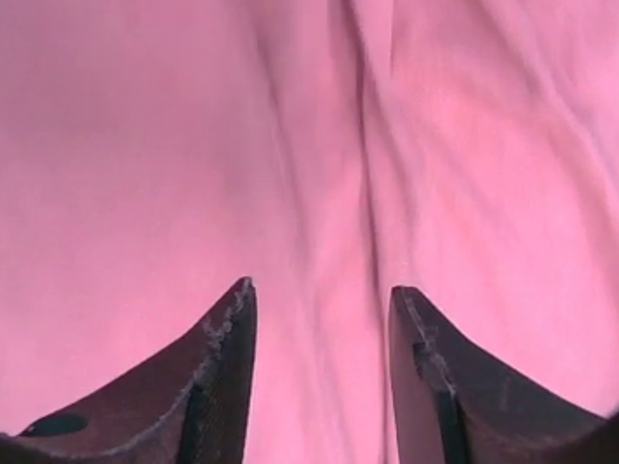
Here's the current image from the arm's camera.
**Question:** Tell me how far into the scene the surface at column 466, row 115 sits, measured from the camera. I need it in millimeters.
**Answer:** That's 218 mm.

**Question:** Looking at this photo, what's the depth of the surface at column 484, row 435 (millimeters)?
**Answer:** The surface at column 484, row 435 sits about 66 mm away.

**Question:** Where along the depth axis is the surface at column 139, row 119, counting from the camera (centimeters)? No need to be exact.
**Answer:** Roughly 19 cm from the viewpoint.

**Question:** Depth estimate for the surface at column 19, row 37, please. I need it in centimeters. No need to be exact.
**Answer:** The surface at column 19, row 37 sits about 17 cm away.

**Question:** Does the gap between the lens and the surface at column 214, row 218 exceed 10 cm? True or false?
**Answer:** True

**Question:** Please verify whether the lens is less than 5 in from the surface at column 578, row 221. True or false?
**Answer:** False

